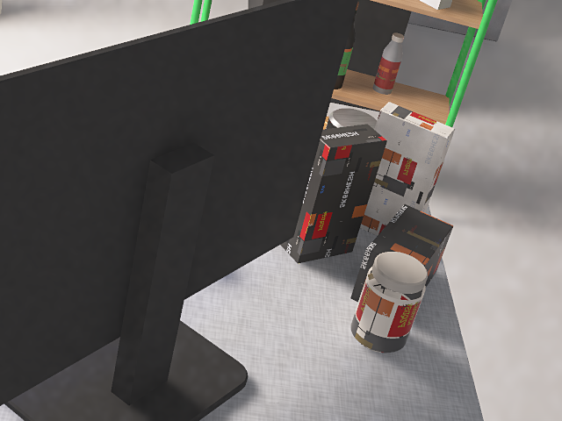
What distance separates the box @ (x=405, y=164) from pixel (x=143, y=360) (centimeters)? No need to be exact. Tell me briefly. Answer: Best guess: 49 centimeters.
Give the depth of the jar @ (x=389, y=302) relative to the camera. In centimeters, please. No need to be exact. Tell me briefly. Answer: It's 109 centimeters away.
Hey, which is nearer the camera, pixel (x=286, y=233) or pixel (x=10, y=410)? Tell me briefly. Answer: pixel (x=10, y=410)
Is the box @ (x=405, y=164) nearer than 70 centimeters to the camera or not? Answer yes or no. Answer: no
Hey, which is nearer the camera, pixel (x=352, y=252) or pixel (x=143, y=360)? Tell me briefly. Answer: I'd say pixel (x=143, y=360).
Could you estimate how far pixel (x=275, y=89) is from the camera (centimeters)? No need to be exact. Tell me briefly. Answer: I'd estimate 95 centimeters.
Estimate how far from the lens pixel (x=18, y=359) is. In centimeters, please. No need to be exact. Tell me briefly. Answer: About 83 centimeters.
